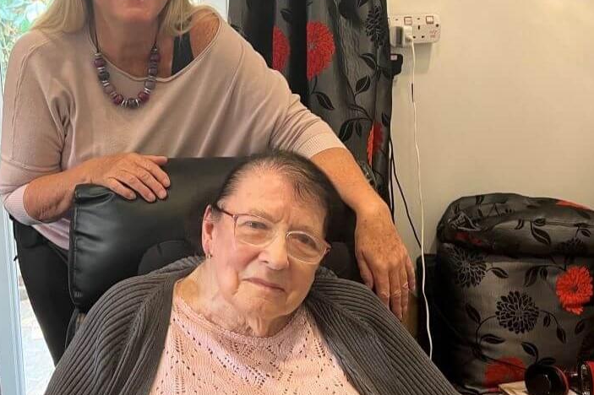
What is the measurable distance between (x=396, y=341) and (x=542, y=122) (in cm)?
120

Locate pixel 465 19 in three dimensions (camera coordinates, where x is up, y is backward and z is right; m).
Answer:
(0.51, -2.06, 0.48)

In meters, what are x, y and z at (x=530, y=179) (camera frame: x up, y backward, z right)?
(0.06, -2.22, 0.71)

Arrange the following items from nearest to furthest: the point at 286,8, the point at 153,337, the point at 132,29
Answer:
the point at 153,337 < the point at 132,29 < the point at 286,8

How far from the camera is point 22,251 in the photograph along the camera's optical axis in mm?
1497

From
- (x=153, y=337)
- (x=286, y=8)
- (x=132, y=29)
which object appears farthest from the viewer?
(x=286, y=8)

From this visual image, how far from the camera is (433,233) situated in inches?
85.3

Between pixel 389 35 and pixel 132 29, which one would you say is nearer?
pixel 132 29

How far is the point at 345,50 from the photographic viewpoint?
6.03 ft

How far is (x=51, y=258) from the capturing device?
148 cm

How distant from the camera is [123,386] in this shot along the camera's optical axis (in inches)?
43.7

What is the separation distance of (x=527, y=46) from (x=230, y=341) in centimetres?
143

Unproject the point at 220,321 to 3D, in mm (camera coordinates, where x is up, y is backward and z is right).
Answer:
(-206, -1156, -127)

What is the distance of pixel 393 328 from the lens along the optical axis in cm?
125

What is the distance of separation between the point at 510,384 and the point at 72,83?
1.33m

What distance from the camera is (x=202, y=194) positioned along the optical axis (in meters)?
1.26

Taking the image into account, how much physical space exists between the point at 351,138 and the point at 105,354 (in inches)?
38.0

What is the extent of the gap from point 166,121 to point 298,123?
30 centimetres

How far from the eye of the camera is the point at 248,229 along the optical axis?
1.12m

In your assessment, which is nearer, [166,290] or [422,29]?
[166,290]

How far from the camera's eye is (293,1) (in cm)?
181

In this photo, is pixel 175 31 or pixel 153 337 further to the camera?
pixel 175 31

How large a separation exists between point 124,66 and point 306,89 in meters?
0.54
